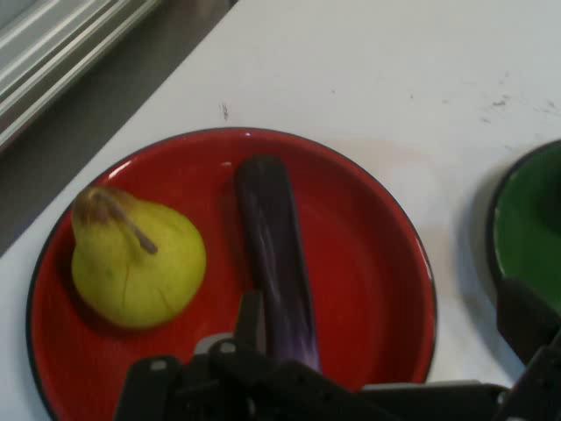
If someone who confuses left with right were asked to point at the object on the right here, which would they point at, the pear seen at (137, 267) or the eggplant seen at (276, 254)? the pear
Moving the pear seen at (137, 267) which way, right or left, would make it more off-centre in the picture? left
